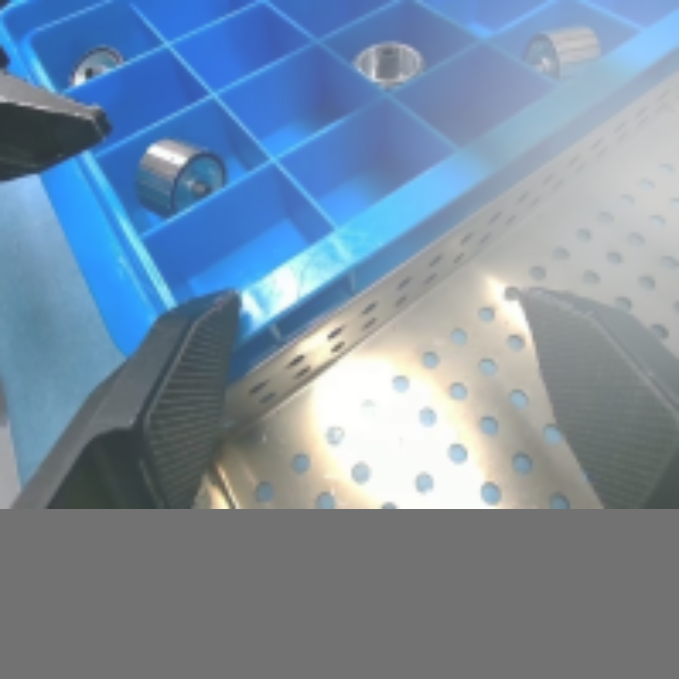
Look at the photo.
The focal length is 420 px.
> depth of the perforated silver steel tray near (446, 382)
Looking through the camera, the perforated silver steel tray near (446, 382) is about 16.0 centimetres away.
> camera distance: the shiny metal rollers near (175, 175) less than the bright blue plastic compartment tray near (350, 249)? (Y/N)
N.
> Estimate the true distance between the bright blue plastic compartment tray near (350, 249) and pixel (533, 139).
From the bright blue plastic compartment tray near (350, 249) to pixel (533, 139) it is 7.3 centimetres.
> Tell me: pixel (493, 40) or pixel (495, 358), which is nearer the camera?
Weighing pixel (493, 40) against pixel (495, 358) for camera distance, the nearer is pixel (495, 358).
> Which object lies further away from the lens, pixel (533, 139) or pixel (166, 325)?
Comparing pixel (166, 325) and pixel (533, 139), the more distant object is pixel (533, 139).
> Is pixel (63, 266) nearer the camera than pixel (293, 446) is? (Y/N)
N.
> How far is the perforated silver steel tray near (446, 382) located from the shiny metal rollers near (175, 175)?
The distance of the perforated silver steel tray near (446, 382) from the shiny metal rollers near (175, 175) is about 13.4 centimetres.
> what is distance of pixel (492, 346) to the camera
In this image, the depth of pixel (492, 346) is roughly 16.5 centimetres.
